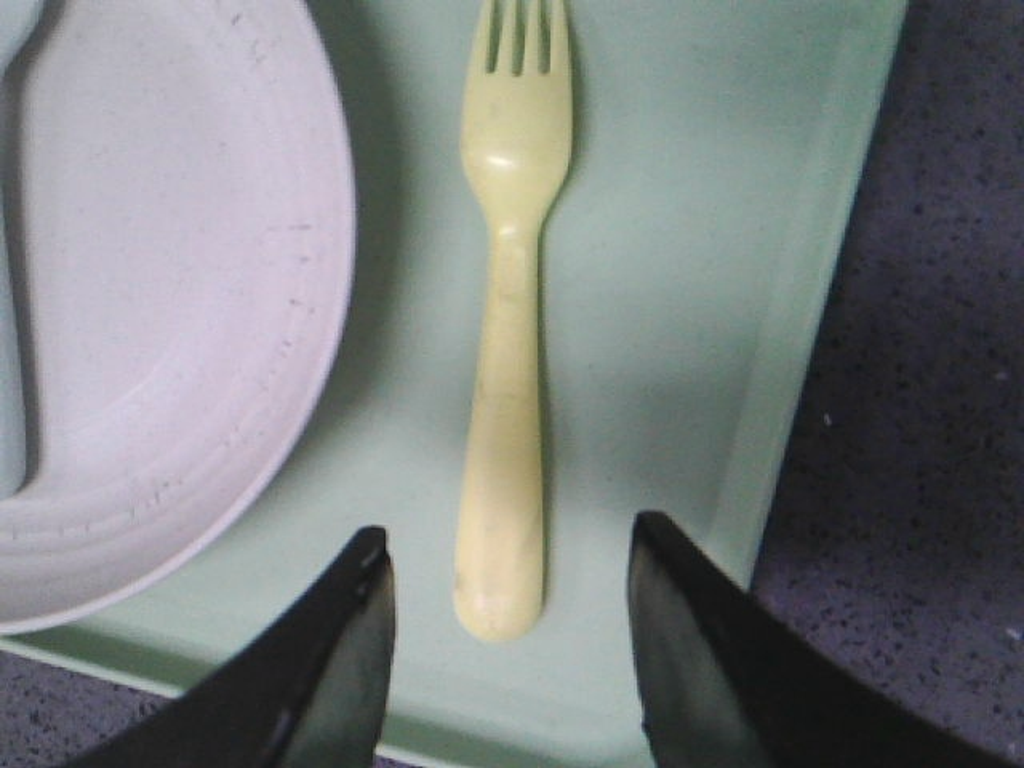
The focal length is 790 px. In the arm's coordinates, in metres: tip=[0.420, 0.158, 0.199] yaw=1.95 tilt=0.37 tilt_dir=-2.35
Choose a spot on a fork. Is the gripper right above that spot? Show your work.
Fork: pixel (509, 343)
Going straight down, the gripper lands at: (575, 487)
Error right in the image ~ -0.015 m
Error up in the image ~ 0.036 m
Image right, in the arm's axes = (cos(yaw), sin(yaw)) = (cos(1.95), sin(1.95)) = (-0.370, 0.929)
Image up, in the arm's axes = (-sin(yaw), cos(yaw)) = (-0.929, -0.370)
Move = error right * image right + error up * image up = -0.015 * (-0.370, 0.929) + 0.036 * (-0.929, -0.370) = (-0.028, -0.027) m
Target = tip + move = (0.420, 0.158) + (-0.028, -0.027) = (0.392, 0.131) m
Length of the move = sqrt((-0.028)**2 + (-0.027)**2) = 0.039 m
Lined up (within 0.02 m)? 0.039 >= 0.02, so no
